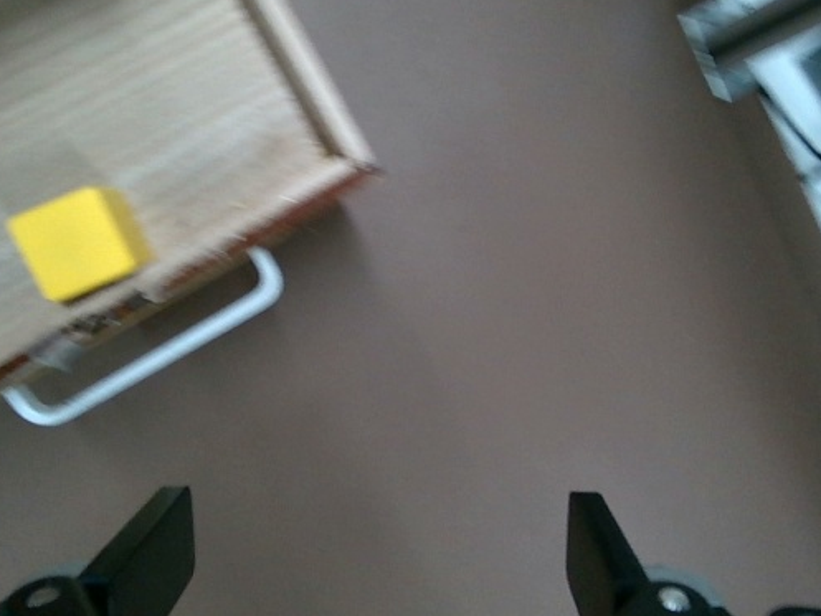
what's the side-to-side gap from the fingers to the white handle @ (45,413)
(Unit: mm) Just the number. Positive means left.
=> +272
How far are the tips of the gripper jaws from the yellow block @ (81,240) (mm)? Just the number.
=> 245
Robot self-check: advance 100 mm in gripper direction; still short of the white handle @ (45,413)? Return a boolean.
=> true
